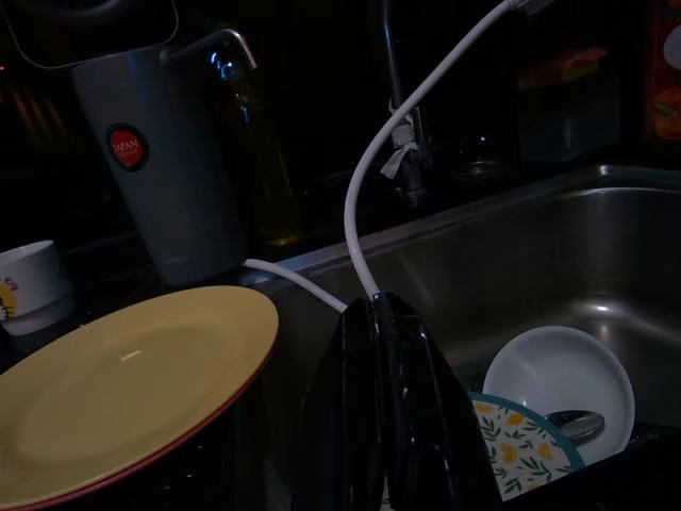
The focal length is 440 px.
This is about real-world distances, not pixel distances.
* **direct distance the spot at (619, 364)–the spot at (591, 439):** 8.3 centimetres
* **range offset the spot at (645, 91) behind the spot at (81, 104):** 14.5 centimetres
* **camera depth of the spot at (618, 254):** 58.4 centimetres
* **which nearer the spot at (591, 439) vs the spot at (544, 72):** the spot at (591, 439)
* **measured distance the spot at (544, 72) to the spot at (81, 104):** 57.4 centimetres
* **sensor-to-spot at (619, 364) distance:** 42.5 centimetres
